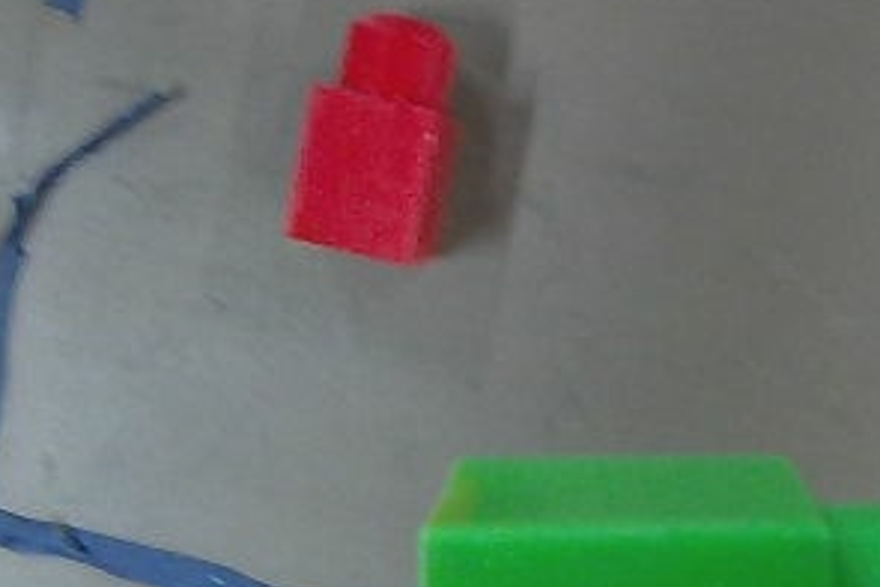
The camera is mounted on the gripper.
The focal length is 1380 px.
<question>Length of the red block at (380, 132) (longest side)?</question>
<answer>5.8 cm</answer>
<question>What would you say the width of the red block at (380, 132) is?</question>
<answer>3.4 cm</answer>
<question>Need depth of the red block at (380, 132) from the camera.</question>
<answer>32.3 cm</answer>
